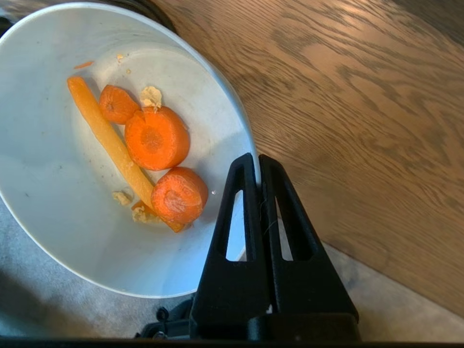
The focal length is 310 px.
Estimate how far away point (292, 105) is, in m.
0.557
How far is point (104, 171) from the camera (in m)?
0.172
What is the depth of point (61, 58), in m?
0.135
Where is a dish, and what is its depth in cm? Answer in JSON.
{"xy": [41, 169], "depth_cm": 15.4}
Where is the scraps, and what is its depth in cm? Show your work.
Position in the image: (152, 139)
Edges: (146, 107), (167, 169)
Apparent size = sqrt((167 - 146)**2 + (169 - 107)**2) = 65 px
True size ~ 3.1 cm
Distance = focal length * true size / apparent size = 310 * 3.1 / 65 = 14.8 cm
